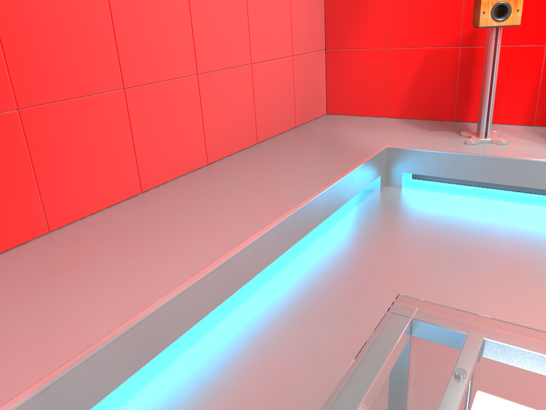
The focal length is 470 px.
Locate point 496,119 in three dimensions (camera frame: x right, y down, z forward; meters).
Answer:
(1.50, -0.57, 3.18)

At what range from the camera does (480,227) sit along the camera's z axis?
230 centimetres

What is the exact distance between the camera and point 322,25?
3.57 metres

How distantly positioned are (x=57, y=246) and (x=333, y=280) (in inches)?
42.8

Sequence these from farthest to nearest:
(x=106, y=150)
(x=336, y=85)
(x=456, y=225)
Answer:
(x=336, y=85) > (x=456, y=225) > (x=106, y=150)

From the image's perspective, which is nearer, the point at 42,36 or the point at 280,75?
the point at 42,36

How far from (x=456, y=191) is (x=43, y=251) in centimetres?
219

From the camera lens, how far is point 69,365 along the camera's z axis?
1.15 meters

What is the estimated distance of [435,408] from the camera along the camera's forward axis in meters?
0.41

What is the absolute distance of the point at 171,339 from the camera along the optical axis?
1444 mm

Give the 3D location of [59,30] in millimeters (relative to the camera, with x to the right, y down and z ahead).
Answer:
(-826, -677, 1833)

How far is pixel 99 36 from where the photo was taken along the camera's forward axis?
1983 millimetres

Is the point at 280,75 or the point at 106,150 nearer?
the point at 106,150

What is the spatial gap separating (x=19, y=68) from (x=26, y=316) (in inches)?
36.2

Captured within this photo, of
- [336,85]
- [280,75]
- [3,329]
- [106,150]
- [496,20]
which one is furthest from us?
[336,85]

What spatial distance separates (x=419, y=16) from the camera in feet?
10.6

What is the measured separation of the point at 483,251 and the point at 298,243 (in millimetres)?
827

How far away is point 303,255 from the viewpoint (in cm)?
214

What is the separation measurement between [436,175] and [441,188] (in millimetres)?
138

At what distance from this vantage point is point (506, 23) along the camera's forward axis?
8.20 ft

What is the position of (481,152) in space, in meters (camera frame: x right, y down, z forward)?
(1.15, -0.29, 2.60)

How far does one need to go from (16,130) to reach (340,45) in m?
2.53
